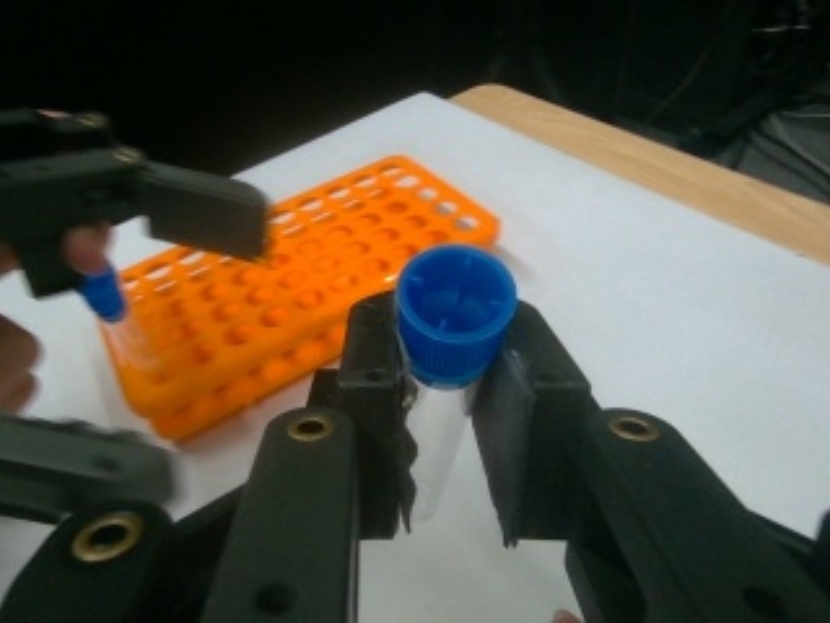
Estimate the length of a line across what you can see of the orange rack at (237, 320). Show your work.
Real span: about 23.7 cm
Opposite edges: (117, 373), (465, 199)
Apparent span = sqrt((465 - 117)^2 + (373 - 199)^2) = 389 px
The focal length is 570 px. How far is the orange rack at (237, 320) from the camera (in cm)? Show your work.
Depth = focal length * real span / apparent span = 570 * 23.7 / 389 = 34.7 cm
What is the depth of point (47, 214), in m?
0.159
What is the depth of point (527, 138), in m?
0.521
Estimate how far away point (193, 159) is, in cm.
108.2
